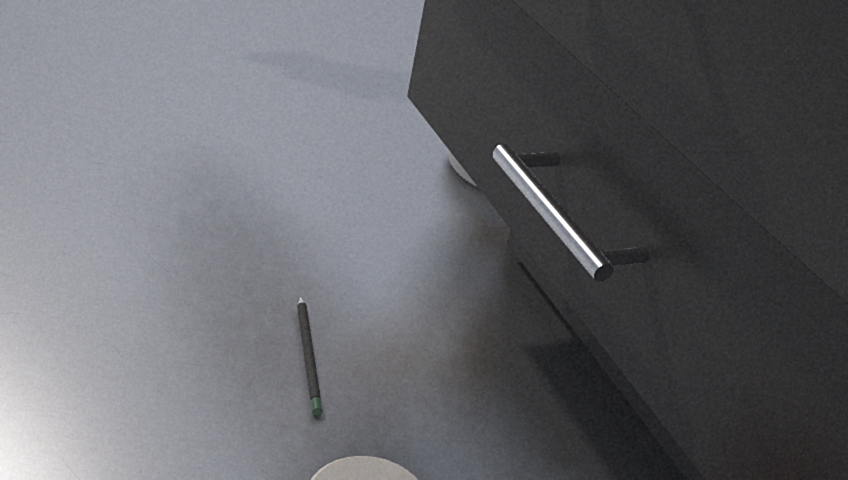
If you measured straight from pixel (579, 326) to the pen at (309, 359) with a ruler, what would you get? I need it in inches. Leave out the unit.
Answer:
8.4
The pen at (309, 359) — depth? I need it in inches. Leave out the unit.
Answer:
28.3
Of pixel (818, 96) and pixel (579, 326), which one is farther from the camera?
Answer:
pixel (579, 326)
